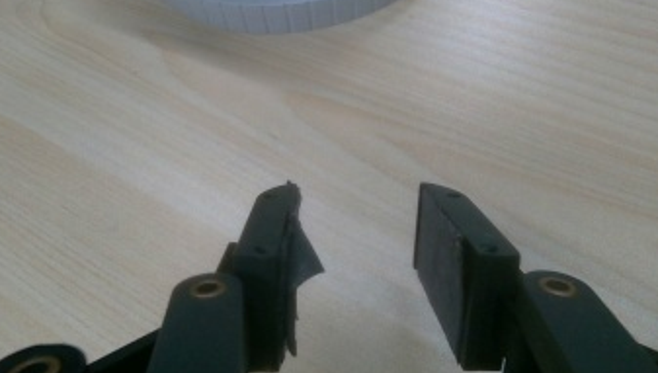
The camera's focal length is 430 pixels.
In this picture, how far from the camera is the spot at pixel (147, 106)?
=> Roughly 18.0 centimeters.
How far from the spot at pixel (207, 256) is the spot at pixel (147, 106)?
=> Roughly 7.7 centimeters.
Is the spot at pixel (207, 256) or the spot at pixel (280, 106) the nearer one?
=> The spot at pixel (207, 256).
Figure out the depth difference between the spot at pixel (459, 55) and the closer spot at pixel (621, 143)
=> Roughly 2.5 centimeters.
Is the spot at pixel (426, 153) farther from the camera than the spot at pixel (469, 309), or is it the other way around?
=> The spot at pixel (426, 153).
